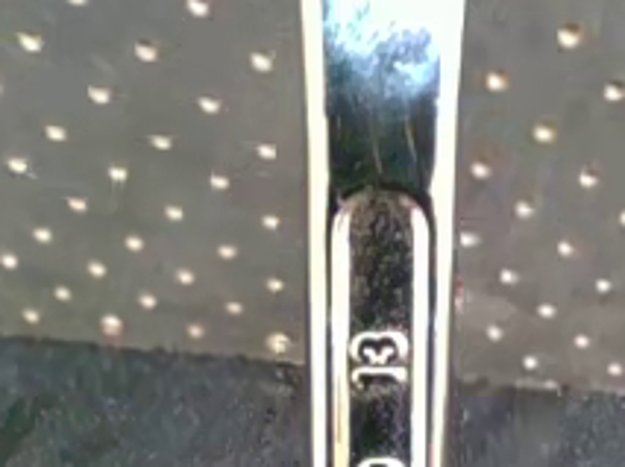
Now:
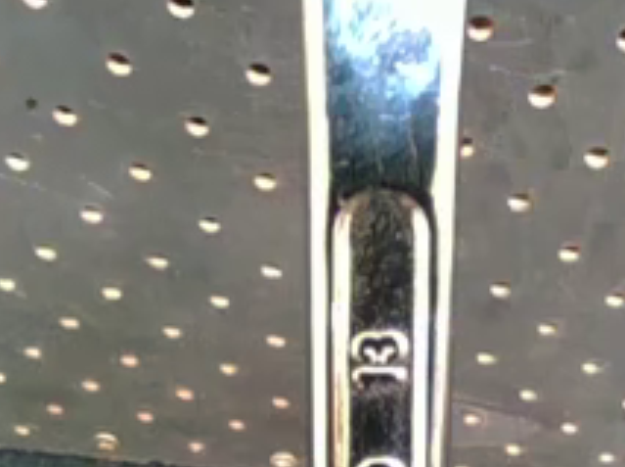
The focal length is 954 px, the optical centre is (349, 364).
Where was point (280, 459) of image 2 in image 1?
[275, 342]
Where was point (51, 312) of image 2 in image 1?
[60, 194]
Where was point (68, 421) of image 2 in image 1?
[76, 306]
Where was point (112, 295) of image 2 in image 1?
[119, 175]
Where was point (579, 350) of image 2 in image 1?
[555, 231]
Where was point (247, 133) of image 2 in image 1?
[246, 11]
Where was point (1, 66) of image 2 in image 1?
out of view
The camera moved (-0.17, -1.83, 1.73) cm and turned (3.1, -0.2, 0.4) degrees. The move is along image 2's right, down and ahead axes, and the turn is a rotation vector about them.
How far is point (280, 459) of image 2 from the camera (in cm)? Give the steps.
Same point in image 1: (275, 342)
Lens distortion: small
Corrected for the turn = (275, 342) rotated by (-3.1, 0.2, -0.4) degrees = (278, 394)
Shift in y = 394 - 459 = -65 px
Pixels from centre = 394 - 364 = 30 px
Depth = (focal length * move down - pixels from centre * move ahead) / shift = (954 * (-1.83) - 30 * 1.73) / (-65) = (-1745.82 - 51.9) / (-65) = -1797.72 / (-65) = 27.7 cm
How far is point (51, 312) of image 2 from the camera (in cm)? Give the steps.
Same point in image 1: (60, 194)
Lens distortion: small
Corrected for the turn = (60, 194) rotated by (-3.1, 0.2, -0.4) degrees = (65, 249)
Shift in y = 249 - 312 = -63 px
Pixels from centre = 249 - 364 = -115 px
Depth = (focal length * move down - pixels from centre * move ahead) / shift = (954 * (-1.83) - (-115) * 1.73) / (-63) = (-1745.82 - (-198.95)) / (-63) = -1546.87 / (-63) = 24.6 cm
